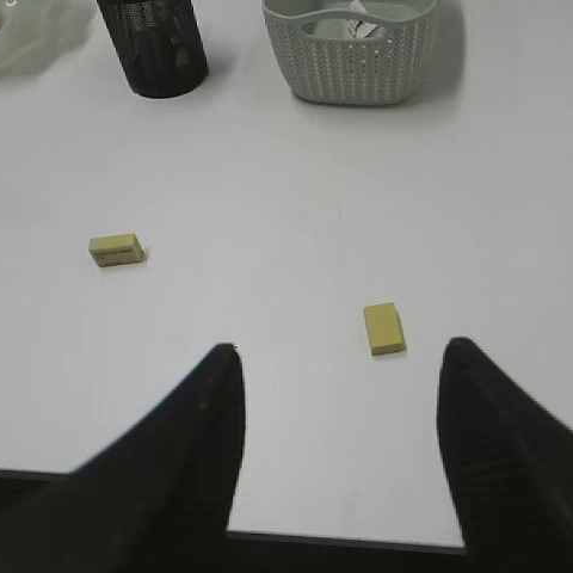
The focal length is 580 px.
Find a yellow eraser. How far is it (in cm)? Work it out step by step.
Pixel: (382, 316)
Opposite edges: (380, 305), (389, 353)
Apparent size = √((389 − 380)² + (353 − 305)²) = 49 px
Real size ≈ 3.2 cm
Depth = focal length × real size / apparent size = 580 × 3.2 / 49 = 37.9 cm
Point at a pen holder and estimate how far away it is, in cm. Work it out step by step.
Pixel: (153, 32)
Opposite edges: (118, 53), (199, 31)
Apparent size = √((199 − 118)² + (53 − 31)²) = 84 px
Real size ≈ 7.4 cm
Depth = focal length × real size / apparent size = 580 × 7.4 / 84 = 51.1 cm
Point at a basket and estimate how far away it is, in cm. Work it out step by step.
Pixel: (376, 71)
Opposite edges: (275, 52), (430, 52)
Apparent size = 430 − 275 = 155 px
Real size ≈ 13.1 cm
Depth = focal length × real size / apparent size = 580 × 13.1 / 155 = 49.0 cm
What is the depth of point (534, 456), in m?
0.08
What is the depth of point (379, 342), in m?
0.37
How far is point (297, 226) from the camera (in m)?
0.44
